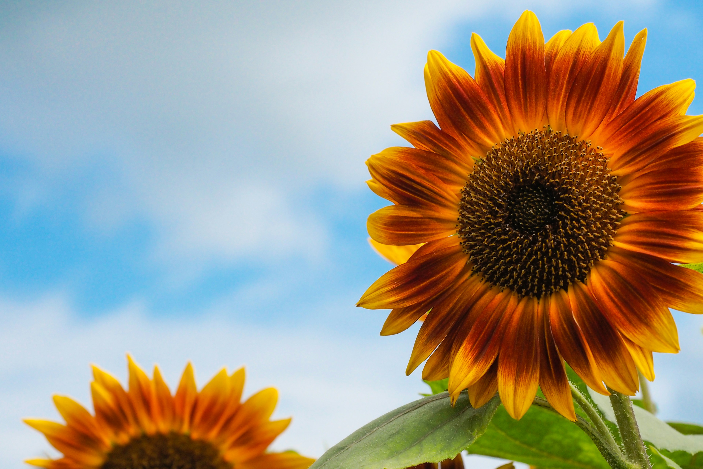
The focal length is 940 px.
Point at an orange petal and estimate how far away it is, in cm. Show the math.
Location: (553, 368)
Edge pixels: (540, 299), (569, 419)
Apparent size = sqrt((569 - 540)^2 + (419 - 299)^2) = 123 px
Real size: about 5.2 cm
Distance from the camera = focal length * real size / apparent size = 940 * 5.2 / 123 = 39.7 cm
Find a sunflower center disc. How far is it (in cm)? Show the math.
Location: (539, 212)
Edge pixels: (483, 275), (597, 148)
Apparent size = sqrt((597 - 483)^2 + (275 - 148)^2) = 171 px
Real size: about 7.9 cm
Distance from the camera = focal length * real size / apparent size = 940 * 7.9 / 171 = 43.4 cm
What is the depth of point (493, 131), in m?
0.442
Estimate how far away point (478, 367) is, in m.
0.405
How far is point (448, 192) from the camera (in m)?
0.447
